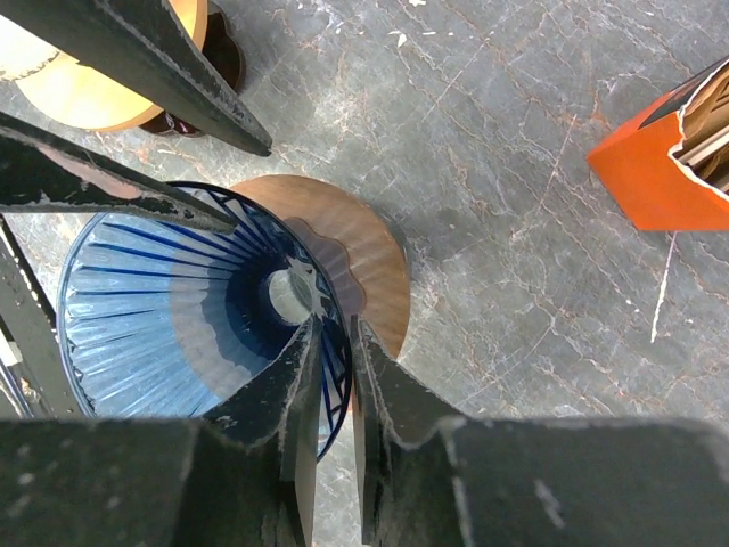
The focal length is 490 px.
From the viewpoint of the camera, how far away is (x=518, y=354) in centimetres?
31.8

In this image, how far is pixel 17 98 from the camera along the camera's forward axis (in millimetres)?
368

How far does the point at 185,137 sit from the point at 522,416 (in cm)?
29.9

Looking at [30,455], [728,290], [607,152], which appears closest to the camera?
[30,455]

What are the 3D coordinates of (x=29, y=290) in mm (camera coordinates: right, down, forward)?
(-270, 13, 382)

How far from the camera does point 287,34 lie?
32.6 centimetres

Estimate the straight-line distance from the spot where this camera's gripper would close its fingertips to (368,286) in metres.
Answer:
0.04

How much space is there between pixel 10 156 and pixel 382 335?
13.7 cm

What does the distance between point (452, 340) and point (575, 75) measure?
0.581 feet

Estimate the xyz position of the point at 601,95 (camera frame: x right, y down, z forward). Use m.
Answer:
(0.140, -0.105, 0.296)

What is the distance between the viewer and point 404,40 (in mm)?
313

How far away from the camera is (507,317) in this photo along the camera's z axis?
317mm

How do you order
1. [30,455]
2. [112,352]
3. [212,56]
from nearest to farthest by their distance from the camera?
1. [30,455]
2. [112,352]
3. [212,56]

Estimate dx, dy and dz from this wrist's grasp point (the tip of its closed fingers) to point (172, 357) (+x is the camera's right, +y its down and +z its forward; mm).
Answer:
(-66, 15, 38)

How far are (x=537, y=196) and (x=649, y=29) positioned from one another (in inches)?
4.37

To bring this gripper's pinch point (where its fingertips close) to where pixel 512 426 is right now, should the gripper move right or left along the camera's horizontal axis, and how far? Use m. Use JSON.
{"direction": "right", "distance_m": 0.019}

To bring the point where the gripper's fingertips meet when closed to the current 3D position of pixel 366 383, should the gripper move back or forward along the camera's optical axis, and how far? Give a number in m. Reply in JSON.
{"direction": "back", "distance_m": 0.054}

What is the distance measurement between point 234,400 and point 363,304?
4.20 inches

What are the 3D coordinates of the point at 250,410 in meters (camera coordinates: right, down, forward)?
(-0.019, 0.023, 0.080)

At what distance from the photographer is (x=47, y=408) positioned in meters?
0.39

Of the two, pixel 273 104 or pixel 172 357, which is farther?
pixel 273 104

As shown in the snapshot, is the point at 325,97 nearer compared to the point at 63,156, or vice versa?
the point at 63,156

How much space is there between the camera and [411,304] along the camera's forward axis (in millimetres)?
327

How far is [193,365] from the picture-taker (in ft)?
0.62

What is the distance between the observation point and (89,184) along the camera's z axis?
8.7 centimetres

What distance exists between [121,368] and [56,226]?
0.848ft

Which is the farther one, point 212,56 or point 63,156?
point 212,56
